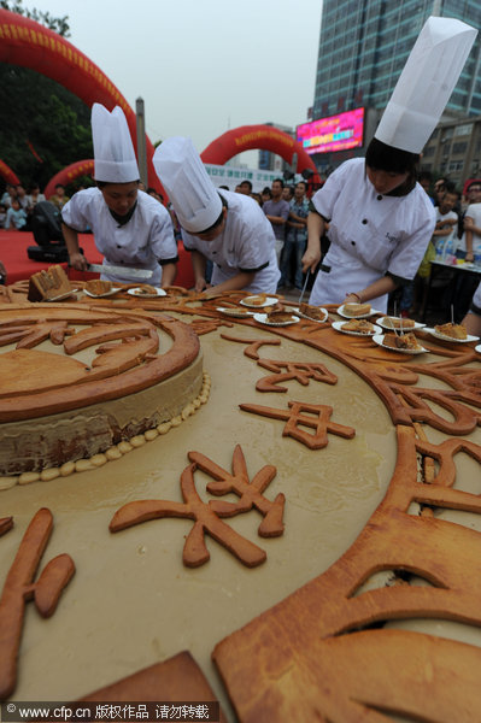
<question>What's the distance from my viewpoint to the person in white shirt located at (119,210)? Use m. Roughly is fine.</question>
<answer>roughly 1.98 meters</answer>
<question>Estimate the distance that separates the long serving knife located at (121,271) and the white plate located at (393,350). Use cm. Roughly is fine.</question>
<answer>roughly 121 centimeters</answer>
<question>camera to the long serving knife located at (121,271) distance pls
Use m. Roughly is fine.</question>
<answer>roughly 1.96 meters</answer>
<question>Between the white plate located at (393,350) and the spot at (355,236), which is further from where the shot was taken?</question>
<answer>the spot at (355,236)</answer>
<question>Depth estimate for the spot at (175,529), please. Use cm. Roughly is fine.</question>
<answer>roughly 73 centimeters</answer>
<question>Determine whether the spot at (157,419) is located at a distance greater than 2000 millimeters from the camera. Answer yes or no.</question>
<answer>no</answer>
